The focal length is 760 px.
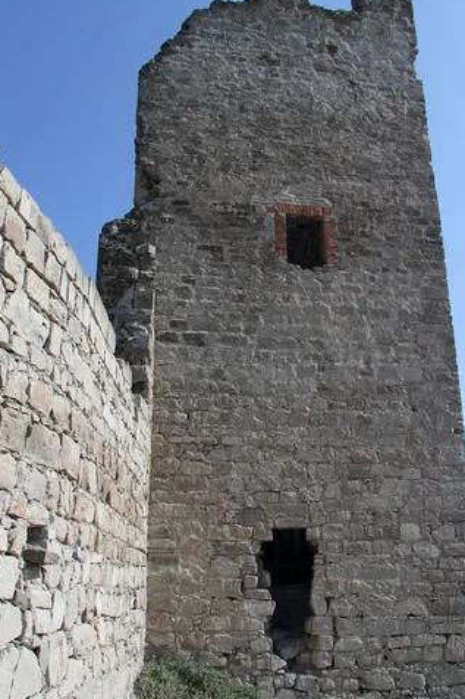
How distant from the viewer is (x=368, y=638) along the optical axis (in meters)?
7.28

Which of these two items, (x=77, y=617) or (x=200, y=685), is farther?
(x=200, y=685)

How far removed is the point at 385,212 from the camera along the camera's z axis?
9.09 metres

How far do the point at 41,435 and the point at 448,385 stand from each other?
5595mm

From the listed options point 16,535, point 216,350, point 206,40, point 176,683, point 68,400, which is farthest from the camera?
point 206,40

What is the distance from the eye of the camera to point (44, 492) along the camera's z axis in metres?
3.94

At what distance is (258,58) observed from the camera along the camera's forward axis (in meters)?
9.48

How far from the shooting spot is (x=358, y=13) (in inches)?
395

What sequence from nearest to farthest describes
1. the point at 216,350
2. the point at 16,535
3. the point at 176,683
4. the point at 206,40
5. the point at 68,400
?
the point at 16,535 < the point at 68,400 < the point at 176,683 < the point at 216,350 < the point at 206,40

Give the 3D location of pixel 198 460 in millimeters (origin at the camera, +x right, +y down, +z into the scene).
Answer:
(-337, 1109, 7567)

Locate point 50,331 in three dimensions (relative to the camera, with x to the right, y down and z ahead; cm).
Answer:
(-99, -10, 413)

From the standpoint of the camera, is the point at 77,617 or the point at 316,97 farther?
the point at 316,97

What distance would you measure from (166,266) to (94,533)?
397 cm

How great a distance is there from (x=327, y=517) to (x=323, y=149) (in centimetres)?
441

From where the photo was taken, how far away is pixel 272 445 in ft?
25.4

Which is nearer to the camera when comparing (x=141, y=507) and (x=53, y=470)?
(x=53, y=470)

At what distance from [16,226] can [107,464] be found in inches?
84.9

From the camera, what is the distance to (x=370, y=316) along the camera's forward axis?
8.50 m

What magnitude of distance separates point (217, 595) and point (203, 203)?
425 cm

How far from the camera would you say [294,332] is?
8.25 metres

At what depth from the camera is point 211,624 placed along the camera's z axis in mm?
7059

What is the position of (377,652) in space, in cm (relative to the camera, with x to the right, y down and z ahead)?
(141, 294, 725)

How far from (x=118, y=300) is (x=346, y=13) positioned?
200 inches
